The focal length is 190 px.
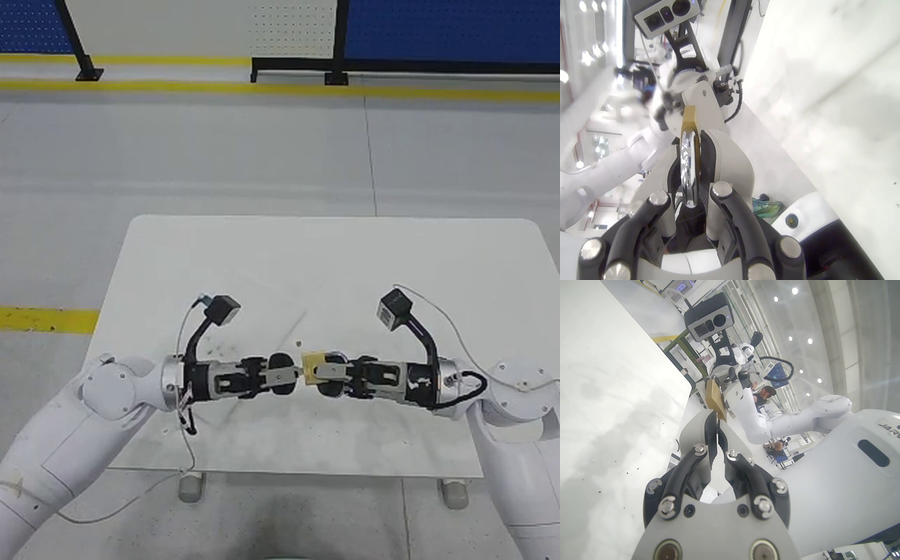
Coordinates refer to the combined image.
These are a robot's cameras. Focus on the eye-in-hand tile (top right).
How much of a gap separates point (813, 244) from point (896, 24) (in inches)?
23.58

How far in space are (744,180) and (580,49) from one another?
6252 millimetres

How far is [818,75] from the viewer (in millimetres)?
315

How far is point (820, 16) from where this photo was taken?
0.321 m

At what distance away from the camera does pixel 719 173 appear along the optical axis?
0.107m

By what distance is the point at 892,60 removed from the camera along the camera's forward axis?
22.1cm

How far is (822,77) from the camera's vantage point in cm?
30.7

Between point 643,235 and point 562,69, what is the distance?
19.027ft

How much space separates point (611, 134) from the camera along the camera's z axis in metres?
5.038

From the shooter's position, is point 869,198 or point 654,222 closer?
point 654,222

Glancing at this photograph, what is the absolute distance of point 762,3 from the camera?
168.4 cm

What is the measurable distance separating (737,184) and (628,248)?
0.066m

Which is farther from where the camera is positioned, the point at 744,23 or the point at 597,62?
the point at 597,62

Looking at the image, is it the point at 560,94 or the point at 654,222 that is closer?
the point at 654,222

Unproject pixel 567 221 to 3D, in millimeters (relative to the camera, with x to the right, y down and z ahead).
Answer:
(-381, 194, 374)

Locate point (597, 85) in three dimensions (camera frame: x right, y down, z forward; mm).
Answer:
(-3870, -1634, 5049)

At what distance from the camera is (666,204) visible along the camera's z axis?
78mm
